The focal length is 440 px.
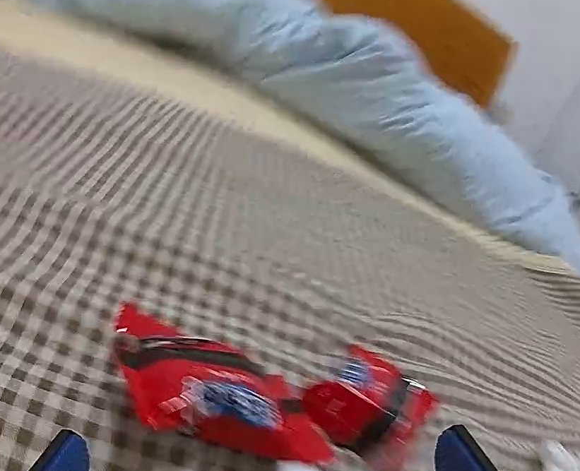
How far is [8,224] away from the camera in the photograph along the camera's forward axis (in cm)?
21.9

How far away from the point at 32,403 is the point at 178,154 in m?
0.303

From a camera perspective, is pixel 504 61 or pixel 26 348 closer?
pixel 26 348

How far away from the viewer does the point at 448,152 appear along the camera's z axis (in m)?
0.691

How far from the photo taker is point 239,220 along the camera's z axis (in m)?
0.353

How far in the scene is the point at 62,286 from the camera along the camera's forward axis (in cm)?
20.4

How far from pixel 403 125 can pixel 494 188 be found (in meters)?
0.205

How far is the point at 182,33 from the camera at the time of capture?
78.6 centimetres

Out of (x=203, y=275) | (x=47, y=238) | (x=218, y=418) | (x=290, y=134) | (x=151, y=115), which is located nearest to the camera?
(x=218, y=418)

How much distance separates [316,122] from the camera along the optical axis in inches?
29.37

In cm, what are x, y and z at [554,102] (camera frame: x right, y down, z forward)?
(129.8, -71.0, 180.3)

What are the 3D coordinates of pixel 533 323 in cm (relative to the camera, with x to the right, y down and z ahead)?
(33.9, 10.7, 52.5)

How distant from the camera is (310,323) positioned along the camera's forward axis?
279mm

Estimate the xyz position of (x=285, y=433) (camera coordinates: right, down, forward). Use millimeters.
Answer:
(-1, 77, 158)

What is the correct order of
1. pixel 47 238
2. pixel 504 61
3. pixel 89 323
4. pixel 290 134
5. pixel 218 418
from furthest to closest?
pixel 504 61, pixel 290 134, pixel 47 238, pixel 89 323, pixel 218 418

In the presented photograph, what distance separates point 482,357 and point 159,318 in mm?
292

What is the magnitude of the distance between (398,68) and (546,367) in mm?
502

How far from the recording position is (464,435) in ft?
0.308

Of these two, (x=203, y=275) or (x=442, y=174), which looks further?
(x=442, y=174)

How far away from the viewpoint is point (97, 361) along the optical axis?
0.179 m

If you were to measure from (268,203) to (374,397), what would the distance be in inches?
9.21

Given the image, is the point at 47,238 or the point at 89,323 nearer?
the point at 89,323

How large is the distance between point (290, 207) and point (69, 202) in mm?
218
